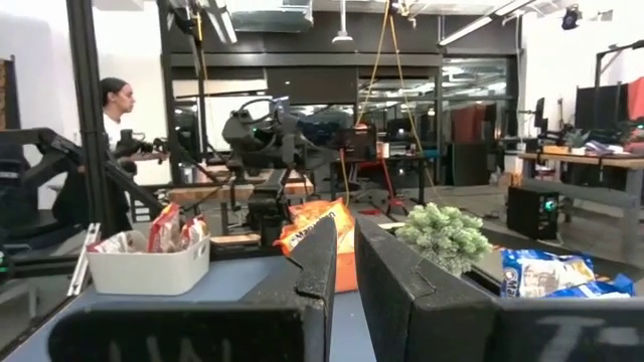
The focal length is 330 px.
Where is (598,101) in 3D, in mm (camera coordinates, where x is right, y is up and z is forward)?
(2881, 797, 3359)

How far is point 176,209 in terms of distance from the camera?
0.628m

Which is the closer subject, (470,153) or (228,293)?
(228,293)

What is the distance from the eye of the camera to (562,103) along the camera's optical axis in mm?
4277

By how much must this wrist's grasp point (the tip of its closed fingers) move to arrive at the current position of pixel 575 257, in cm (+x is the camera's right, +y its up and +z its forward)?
(28.4, -7.4, 26.6)

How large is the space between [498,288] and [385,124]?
14.826 feet

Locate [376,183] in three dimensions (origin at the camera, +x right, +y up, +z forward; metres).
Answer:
(0.869, -0.081, 5.024)

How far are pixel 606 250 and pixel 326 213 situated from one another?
335.7 centimetres

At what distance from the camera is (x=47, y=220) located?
2074 millimetres

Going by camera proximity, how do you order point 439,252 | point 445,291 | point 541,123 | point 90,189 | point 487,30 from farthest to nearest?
point 487,30
point 541,123
point 90,189
point 439,252
point 445,291

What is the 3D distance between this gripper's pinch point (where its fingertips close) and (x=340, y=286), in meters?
0.483

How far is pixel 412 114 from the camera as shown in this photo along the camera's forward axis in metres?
4.908

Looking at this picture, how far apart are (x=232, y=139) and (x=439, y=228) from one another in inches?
15.65

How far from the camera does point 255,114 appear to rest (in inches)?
27.64

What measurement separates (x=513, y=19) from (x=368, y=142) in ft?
10.311

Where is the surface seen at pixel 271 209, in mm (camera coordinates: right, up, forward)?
(-111, -72, 749)

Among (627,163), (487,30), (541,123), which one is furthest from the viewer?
(487,30)

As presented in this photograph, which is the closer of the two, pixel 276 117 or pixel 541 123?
pixel 276 117

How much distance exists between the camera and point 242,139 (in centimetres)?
60.6

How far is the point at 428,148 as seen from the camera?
197.71 inches

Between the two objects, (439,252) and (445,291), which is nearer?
(445,291)

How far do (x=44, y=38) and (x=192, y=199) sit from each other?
2.331 m

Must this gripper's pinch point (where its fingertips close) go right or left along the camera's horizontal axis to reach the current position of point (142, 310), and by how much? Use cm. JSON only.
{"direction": "left", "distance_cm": 3.1}

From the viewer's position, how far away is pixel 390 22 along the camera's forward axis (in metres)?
4.745

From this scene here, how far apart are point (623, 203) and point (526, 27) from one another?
11.127 feet

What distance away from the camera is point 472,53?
494.8 centimetres

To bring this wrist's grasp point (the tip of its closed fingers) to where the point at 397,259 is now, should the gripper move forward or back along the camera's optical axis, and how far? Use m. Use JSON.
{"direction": "back", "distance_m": 0.035}
